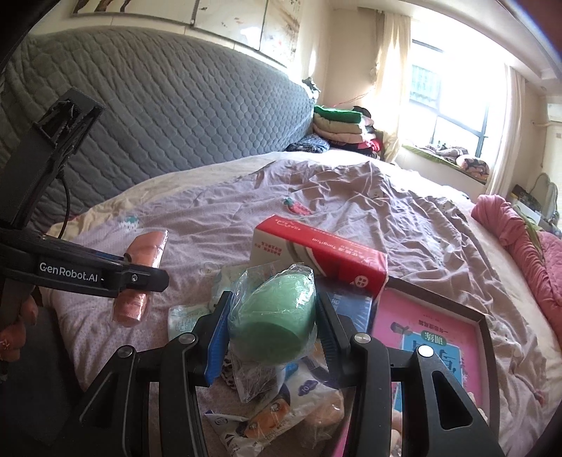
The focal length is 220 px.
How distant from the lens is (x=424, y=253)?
445 mm

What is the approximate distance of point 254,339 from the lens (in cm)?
9.5

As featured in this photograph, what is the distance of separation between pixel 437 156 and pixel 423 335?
9.808 ft

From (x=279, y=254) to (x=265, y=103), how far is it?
1083 mm

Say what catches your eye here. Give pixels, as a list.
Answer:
- dark tray (487, 347)
- clear bag (273, 313)

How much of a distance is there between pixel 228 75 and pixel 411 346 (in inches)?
42.08

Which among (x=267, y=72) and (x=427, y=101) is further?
(x=427, y=101)

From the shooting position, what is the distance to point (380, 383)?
0.050 metres

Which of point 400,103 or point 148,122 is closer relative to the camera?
point 148,122

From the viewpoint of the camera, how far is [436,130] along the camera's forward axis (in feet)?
7.954

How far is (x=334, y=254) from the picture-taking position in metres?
0.252

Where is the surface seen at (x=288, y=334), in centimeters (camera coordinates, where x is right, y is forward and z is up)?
(0.5, 9.3, -4.3)

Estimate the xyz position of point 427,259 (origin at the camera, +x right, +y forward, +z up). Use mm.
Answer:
(338, 403, -43)

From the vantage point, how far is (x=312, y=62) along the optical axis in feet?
5.867

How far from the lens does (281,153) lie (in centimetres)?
110.6

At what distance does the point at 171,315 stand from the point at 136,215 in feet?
0.947

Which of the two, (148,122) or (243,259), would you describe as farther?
(148,122)

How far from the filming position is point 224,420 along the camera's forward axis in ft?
0.444
